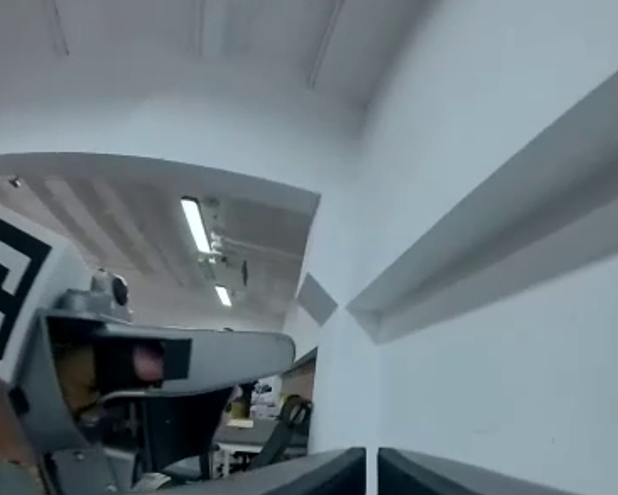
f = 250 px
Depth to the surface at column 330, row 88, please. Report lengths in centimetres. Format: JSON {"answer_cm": 194}
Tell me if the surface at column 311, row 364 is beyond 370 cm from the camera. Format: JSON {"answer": false}
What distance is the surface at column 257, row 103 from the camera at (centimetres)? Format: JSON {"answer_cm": 176}
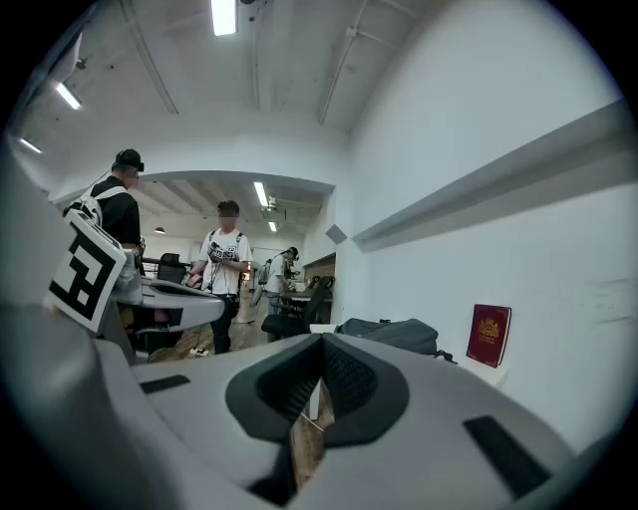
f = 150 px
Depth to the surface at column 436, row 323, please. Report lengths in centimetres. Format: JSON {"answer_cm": 65}
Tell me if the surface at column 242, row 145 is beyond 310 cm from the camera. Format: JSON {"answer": false}
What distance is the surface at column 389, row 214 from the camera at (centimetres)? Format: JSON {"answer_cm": 95}
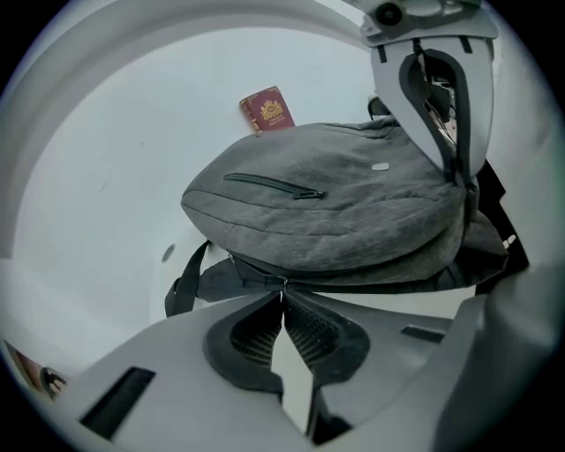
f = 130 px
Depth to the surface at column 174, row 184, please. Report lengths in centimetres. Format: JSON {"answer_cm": 35}
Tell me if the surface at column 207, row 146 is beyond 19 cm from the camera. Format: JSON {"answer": true}
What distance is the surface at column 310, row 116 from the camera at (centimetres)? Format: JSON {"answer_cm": 52}
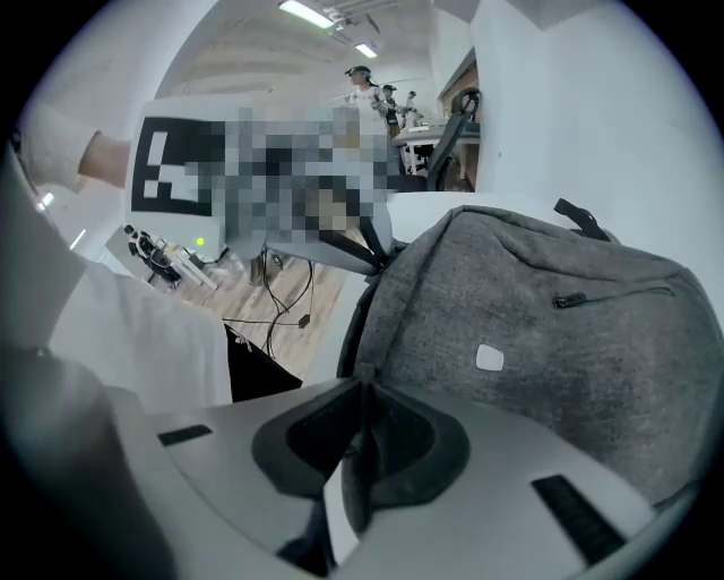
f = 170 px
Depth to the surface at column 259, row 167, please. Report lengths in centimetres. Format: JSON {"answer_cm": 7}
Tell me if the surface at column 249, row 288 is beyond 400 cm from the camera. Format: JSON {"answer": false}
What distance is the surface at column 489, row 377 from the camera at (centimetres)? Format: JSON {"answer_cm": 11}
